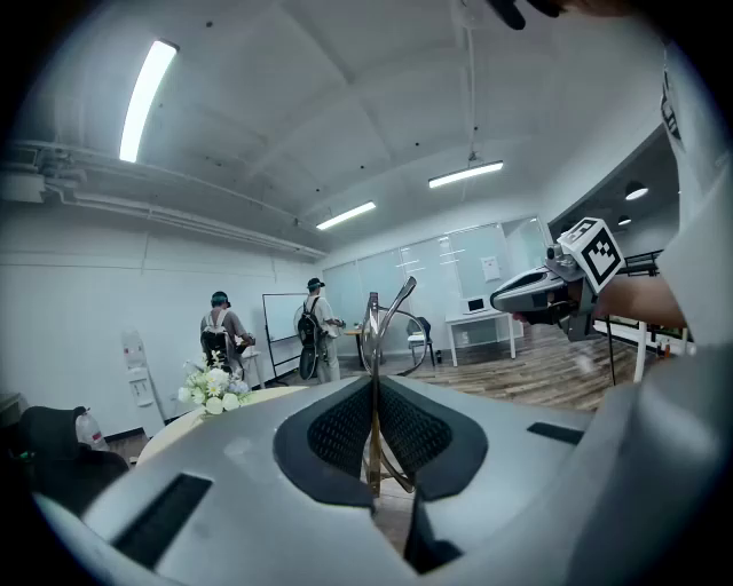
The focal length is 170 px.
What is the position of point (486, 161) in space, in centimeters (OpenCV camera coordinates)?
(222.1, -251.4, 247.9)

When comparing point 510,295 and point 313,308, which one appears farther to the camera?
point 313,308

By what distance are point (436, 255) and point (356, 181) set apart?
7.059 feet

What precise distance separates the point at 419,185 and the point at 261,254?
3.583m

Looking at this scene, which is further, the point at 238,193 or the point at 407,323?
the point at 407,323

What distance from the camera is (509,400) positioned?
4.015 ft

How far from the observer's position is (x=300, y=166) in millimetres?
2428

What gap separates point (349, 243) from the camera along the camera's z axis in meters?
4.148

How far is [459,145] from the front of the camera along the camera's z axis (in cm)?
225.7

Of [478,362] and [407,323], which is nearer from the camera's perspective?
[478,362]

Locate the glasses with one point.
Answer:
[387, 329]

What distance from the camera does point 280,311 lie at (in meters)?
3.061

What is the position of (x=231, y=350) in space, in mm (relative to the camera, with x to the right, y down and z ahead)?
(-1468, 620, 1503)

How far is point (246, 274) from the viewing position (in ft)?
9.102

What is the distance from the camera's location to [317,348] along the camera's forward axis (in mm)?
2245

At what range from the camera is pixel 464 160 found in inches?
100.05

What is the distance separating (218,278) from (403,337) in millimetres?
3622

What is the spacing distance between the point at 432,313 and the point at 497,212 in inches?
98.38
